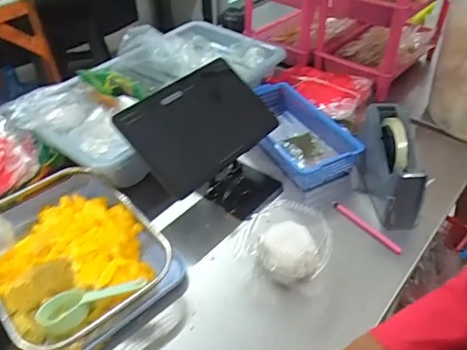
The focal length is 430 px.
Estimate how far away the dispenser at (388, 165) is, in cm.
71.2
